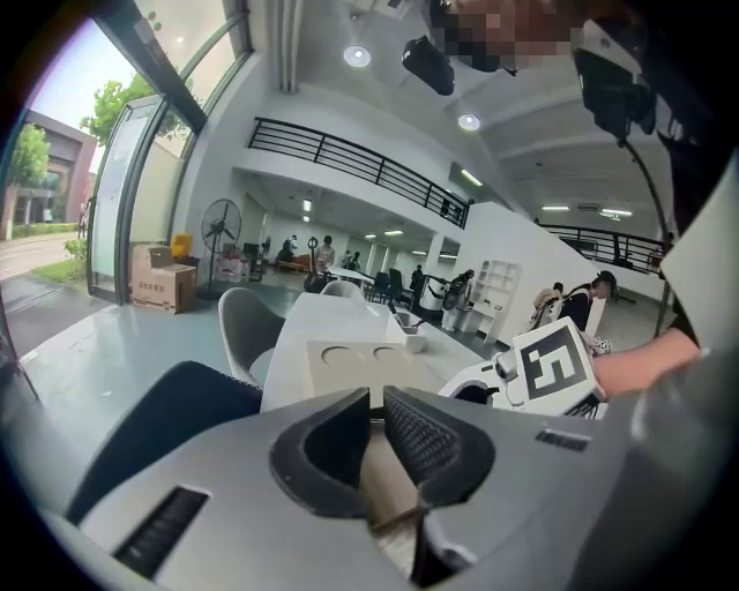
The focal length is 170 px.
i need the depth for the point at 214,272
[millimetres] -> 2693 millimetres
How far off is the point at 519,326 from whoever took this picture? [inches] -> 120.8 inches
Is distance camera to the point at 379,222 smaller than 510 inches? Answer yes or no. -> Yes
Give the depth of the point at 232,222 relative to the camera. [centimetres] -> 203.7 centimetres
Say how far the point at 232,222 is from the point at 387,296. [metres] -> 2.996 metres
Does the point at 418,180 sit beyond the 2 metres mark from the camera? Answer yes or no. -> Yes
